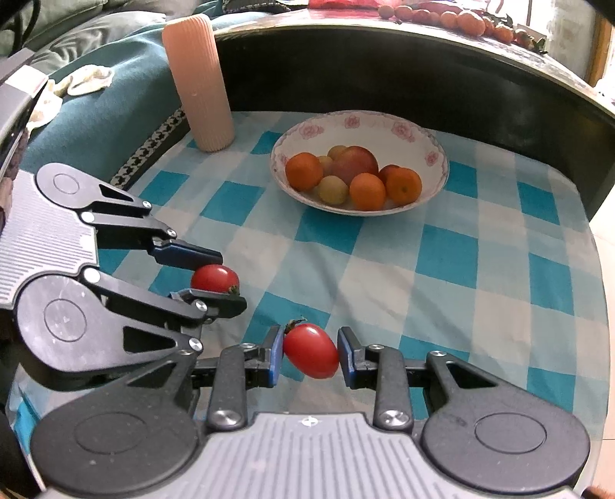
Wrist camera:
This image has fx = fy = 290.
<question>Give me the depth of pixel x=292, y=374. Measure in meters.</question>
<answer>0.189 m.</answer>
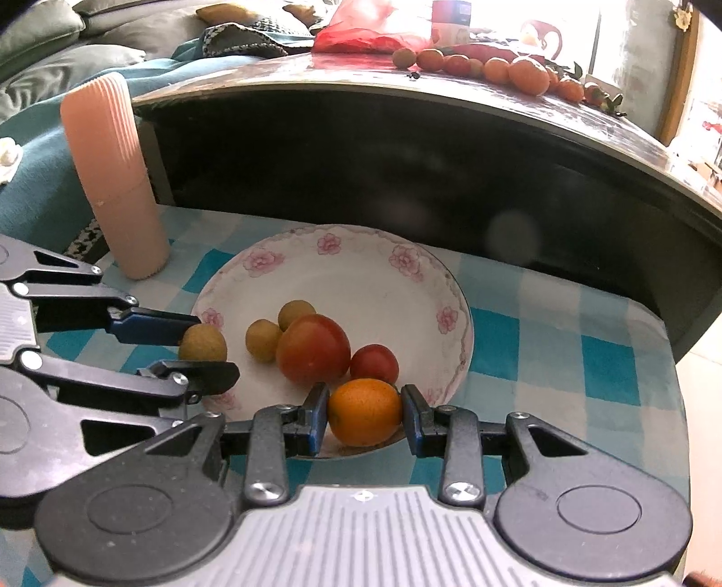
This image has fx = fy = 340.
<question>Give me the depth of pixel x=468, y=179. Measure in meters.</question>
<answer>0.224 m.</answer>
